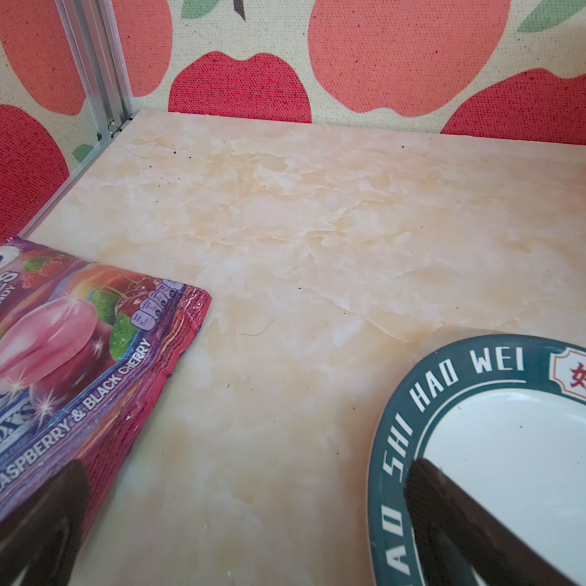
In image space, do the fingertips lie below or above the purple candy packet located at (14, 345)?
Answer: below
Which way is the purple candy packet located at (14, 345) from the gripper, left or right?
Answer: left
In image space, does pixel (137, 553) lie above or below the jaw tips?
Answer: below
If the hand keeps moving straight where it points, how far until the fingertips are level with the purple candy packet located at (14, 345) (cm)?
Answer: 6.0
